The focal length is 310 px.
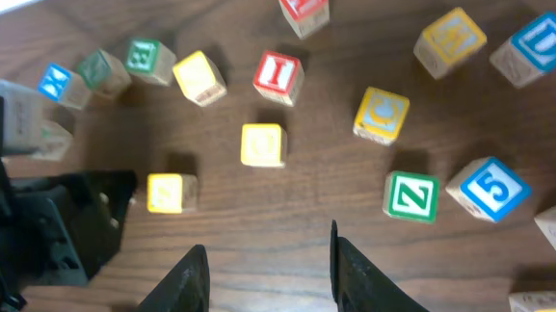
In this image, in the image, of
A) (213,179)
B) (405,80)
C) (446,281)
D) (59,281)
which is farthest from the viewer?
(213,179)

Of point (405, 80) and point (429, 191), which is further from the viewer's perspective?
point (405, 80)

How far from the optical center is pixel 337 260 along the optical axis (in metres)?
0.09

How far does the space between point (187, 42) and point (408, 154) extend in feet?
0.72

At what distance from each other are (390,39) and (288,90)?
0.316 feet

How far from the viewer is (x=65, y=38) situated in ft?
1.06

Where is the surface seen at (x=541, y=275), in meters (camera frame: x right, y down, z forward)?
(0.179, 0.082, 0.221)

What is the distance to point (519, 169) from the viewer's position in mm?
230

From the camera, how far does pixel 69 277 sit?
0.19 metres

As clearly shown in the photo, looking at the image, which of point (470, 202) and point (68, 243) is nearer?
point (68, 243)

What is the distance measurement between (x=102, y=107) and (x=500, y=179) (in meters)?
0.34

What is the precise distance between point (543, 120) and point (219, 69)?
0.838 ft

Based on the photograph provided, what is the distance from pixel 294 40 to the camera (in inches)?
10.74

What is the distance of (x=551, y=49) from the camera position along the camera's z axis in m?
0.21

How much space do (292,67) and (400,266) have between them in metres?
0.17

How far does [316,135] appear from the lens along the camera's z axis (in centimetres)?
26.1

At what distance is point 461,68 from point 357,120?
96 mm

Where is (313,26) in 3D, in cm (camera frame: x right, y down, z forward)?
(3.0, -10.9, 26.3)

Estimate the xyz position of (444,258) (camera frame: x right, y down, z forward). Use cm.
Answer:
(12.1, 7.5, 23.3)

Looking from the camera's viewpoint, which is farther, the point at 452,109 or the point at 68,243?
the point at 452,109

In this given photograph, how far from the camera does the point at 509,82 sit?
23.7 cm

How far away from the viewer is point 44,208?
172mm

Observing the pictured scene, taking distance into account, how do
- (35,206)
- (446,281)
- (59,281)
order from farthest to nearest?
1. (446,281)
2. (59,281)
3. (35,206)
